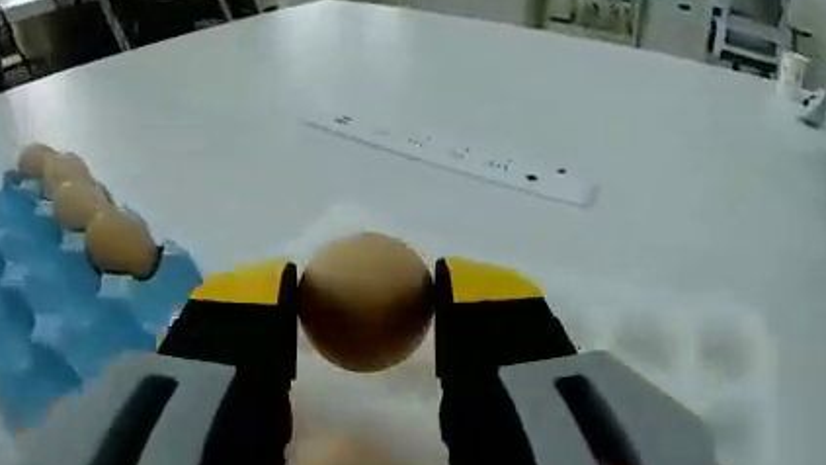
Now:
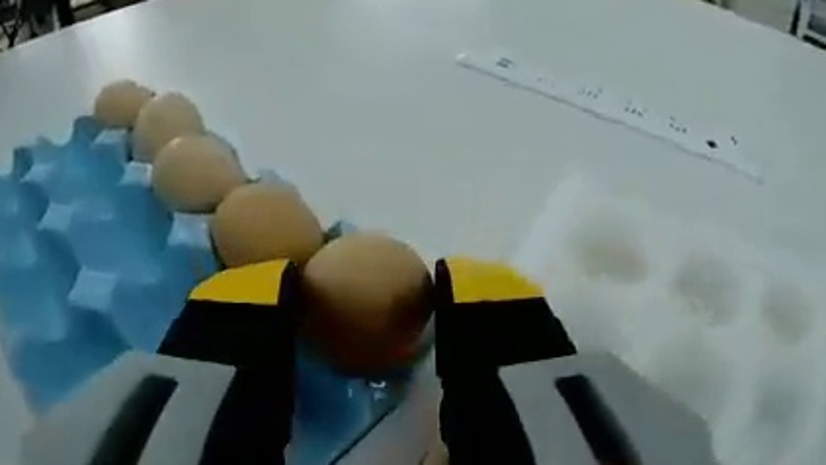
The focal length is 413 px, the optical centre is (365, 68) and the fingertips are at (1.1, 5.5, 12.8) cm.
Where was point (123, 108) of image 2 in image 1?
[41, 166]
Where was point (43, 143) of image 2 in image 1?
out of view
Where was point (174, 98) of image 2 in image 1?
[73, 159]
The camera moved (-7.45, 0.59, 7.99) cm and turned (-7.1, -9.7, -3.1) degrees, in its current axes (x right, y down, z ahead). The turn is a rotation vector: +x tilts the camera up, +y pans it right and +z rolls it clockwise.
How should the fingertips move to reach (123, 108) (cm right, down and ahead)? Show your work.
Match in image 1: (41, 166)
Lens distortion: too large to triangulate
Estimated depth ~ 21.3 cm
Right of the camera ~ -14.3 cm
Down from the camera ~ 2.3 cm
Offset = (right, down, depth) - fingertips = (-14.3, 2.3, 21.3) - (1.1, 5.5, 12.8) = (-15.4, -3.2, 8.5) cm
Between the fingers? no
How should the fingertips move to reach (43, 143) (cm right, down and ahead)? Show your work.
Match in image 1: out of view, so can't triangulate
Estimated depth ~ 19.9 cm
Right of the camera ~ -20.3 cm
Down from the camera ~ 4.7 cm
Offset = (right, down, depth) - fingertips = (-20.3, 4.7, 19.9) - (1.1, 5.5, 12.8) = (-21.4, -0.8, 7.1) cm
Between the fingers? no
